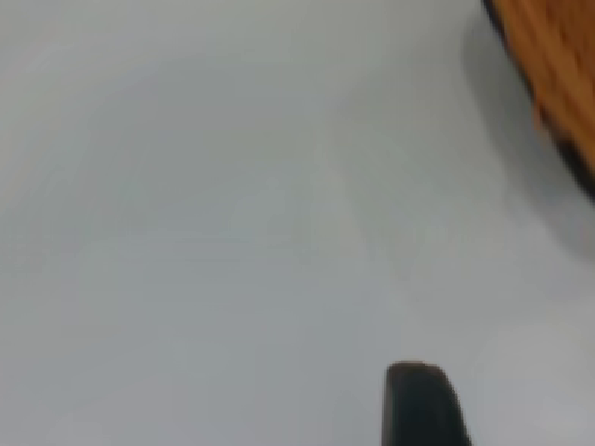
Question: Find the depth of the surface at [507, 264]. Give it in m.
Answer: 0.610

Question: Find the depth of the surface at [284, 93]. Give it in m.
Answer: 0.677

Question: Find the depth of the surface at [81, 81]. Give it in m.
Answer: 0.719

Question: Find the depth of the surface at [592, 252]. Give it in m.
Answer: 0.600

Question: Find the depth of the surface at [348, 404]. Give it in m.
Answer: 0.610

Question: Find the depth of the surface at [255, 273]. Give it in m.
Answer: 0.646

